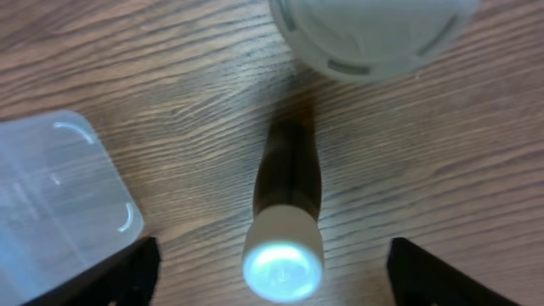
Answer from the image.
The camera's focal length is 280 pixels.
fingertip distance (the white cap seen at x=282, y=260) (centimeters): 0.5
